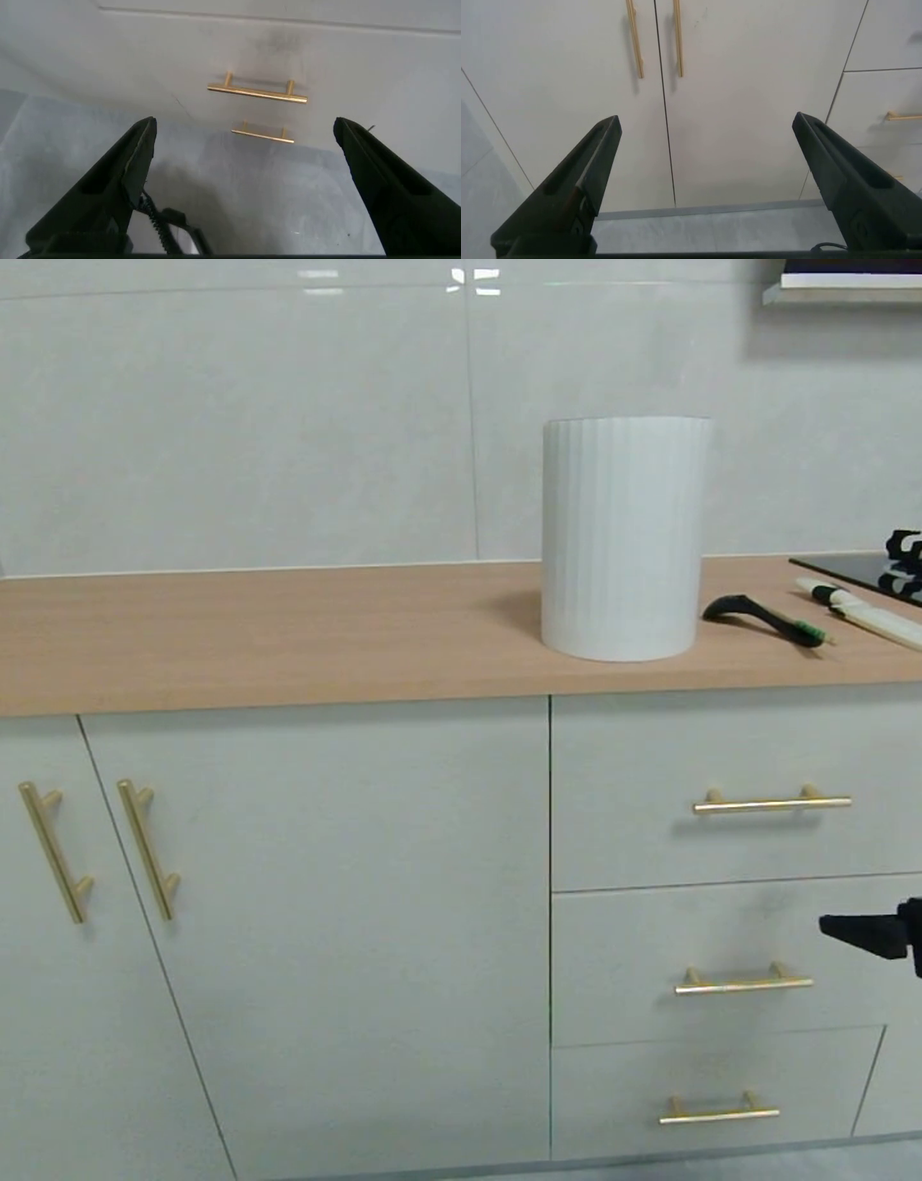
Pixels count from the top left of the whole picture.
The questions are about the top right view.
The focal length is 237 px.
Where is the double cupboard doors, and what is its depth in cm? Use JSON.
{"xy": [749, 109], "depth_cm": 55.6}
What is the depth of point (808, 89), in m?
0.541
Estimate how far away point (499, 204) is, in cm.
58.8
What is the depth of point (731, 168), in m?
0.663
